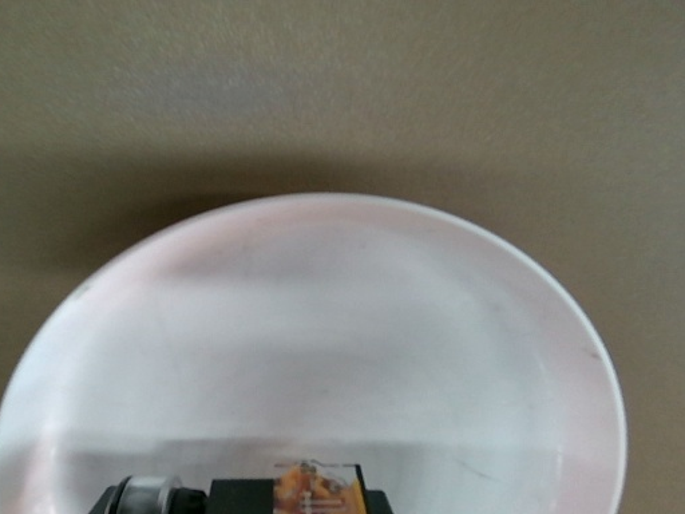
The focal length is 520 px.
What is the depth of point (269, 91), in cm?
13.4
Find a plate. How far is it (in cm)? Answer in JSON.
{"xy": [371, 331], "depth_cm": 15.5}
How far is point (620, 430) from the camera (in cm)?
14.9
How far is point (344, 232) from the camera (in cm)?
13.9
